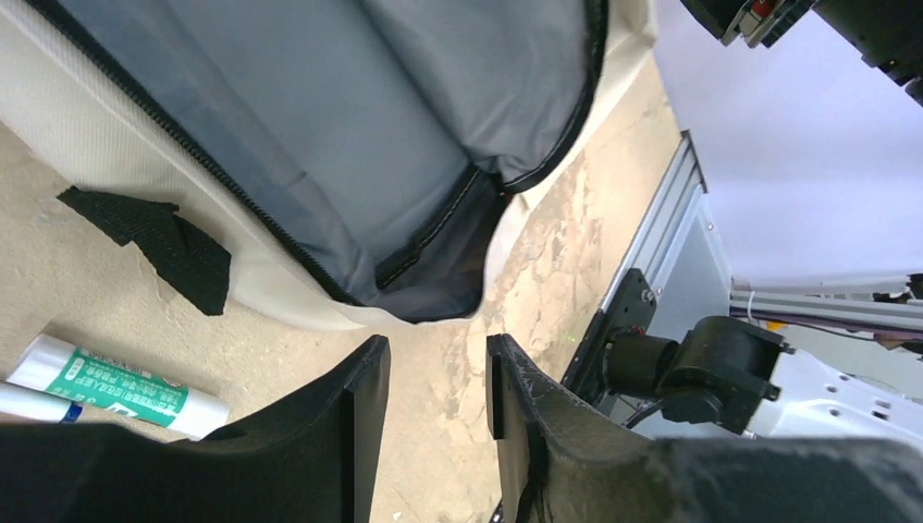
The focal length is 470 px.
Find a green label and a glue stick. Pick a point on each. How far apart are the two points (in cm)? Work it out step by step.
Green label: at (103, 384), depth: about 18.9 cm
Glue stick: at (65, 371), depth: about 18.0 cm
Gap in the image plane: about 1.1 cm
Depth gap = 18.9 - 18.0 = 0.9 cm
Total distance = sqrt(gap in the image plane^2 + depth gap^2) = sqrt(1.1^2 + 0.9^2) = 1.4 cm
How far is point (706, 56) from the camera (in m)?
0.499
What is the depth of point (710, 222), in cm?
64.6
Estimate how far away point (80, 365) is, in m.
0.184
